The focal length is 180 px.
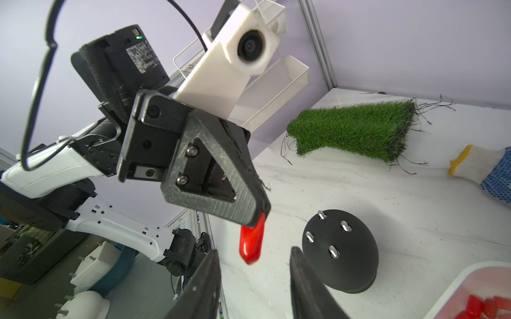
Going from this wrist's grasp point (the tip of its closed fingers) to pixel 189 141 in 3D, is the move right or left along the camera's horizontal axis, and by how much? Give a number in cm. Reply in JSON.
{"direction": "left", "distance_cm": 4.3}

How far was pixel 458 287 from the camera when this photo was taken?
211 mm

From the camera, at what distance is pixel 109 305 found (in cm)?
64.5

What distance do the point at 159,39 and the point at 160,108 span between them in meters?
0.562

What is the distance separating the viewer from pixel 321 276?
0.286 m

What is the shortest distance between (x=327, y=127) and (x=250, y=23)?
0.465 metres

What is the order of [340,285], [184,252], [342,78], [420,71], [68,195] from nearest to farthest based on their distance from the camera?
1. [340,285]
2. [68,195]
3. [184,252]
4. [420,71]
5. [342,78]

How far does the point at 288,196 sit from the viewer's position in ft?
1.724

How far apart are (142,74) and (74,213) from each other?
0.343 meters

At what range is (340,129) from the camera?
49.2 cm

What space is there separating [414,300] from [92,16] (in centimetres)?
88.4

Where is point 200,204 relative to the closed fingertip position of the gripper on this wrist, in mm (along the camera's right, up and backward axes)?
(-33, 22, -16)

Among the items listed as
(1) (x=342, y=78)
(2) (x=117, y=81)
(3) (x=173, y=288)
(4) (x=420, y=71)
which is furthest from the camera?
(1) (x=342, y=78)

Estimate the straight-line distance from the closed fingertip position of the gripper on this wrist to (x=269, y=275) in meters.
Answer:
0.375

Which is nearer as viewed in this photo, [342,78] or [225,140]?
[225,140]

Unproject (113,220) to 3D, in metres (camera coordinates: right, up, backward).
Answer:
(-0.297, -0.129, -0.382)

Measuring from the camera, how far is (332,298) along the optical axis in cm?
6.3

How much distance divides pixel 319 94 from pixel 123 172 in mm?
830

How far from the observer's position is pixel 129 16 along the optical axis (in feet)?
1.626

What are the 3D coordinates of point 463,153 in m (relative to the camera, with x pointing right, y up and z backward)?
(0.408, 0.004, -0.345)

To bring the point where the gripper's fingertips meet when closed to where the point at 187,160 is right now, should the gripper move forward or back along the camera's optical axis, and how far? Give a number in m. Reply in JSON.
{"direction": "forward", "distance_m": 0.028}

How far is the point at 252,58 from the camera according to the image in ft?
0.430

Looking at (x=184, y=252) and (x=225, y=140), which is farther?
(x=184, y=252)

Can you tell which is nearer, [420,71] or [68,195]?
[68,195]

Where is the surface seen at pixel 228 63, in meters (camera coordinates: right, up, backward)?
(-0.018, 0.065, -0.135)

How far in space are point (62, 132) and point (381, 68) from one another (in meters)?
1.006

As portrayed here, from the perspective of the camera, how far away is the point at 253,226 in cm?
9.1
